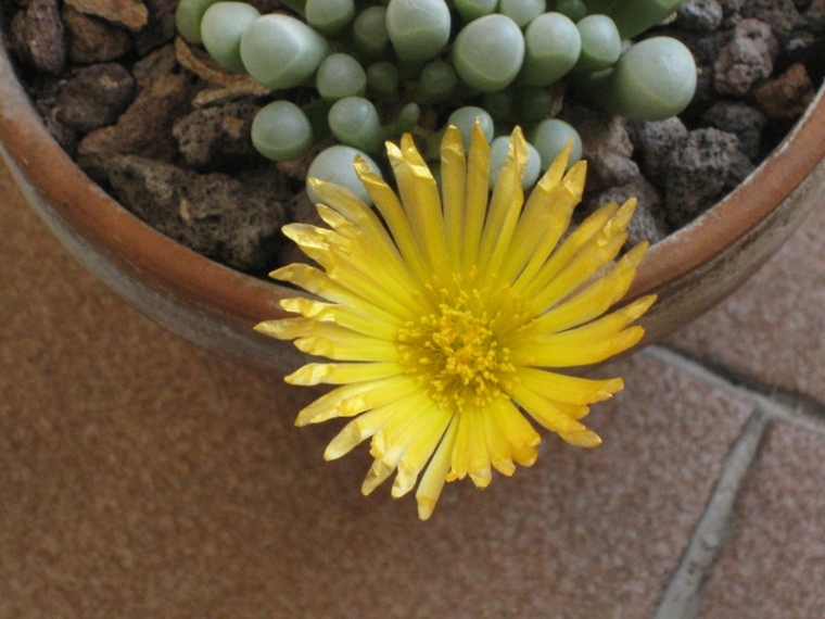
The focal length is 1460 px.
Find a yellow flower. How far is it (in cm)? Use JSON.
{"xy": [458, 315], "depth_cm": 20.5}
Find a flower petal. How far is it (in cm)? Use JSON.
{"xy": [504, 209], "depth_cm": 19.5}
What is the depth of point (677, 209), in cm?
21.8
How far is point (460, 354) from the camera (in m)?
0.20
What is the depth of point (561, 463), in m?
0.28
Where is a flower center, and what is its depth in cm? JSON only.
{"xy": [457, 354], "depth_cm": 20.4}
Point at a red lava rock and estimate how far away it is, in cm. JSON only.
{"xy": [205, 210], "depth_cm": 21.1}
